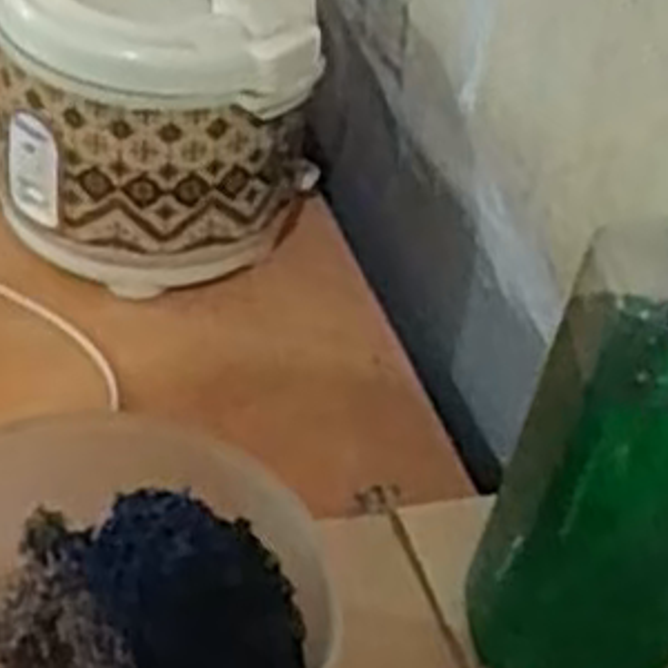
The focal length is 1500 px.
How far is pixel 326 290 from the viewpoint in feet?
3.108

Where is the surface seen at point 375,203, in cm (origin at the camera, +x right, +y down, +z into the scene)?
(2.7, -8.6, 98.8)

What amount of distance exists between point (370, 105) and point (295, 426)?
25.9cm

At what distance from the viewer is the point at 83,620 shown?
551 mm

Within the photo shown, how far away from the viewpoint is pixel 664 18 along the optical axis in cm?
63.8

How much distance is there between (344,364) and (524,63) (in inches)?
8.09

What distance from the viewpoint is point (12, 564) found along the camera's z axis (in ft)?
1.999

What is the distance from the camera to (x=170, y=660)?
55.1 centimetres

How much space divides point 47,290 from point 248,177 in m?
0.143

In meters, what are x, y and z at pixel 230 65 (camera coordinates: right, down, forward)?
(-0.056, -0.144, 0.803)

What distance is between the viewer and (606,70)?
683 mm

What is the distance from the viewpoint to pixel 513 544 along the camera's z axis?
605mm

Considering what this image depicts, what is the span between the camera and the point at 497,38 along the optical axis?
793 millimetres

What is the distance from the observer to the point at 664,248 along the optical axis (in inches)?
20.89

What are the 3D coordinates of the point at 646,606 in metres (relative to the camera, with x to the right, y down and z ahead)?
(0.127, 0.110, 0.614)

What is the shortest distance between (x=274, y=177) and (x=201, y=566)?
1.240ft
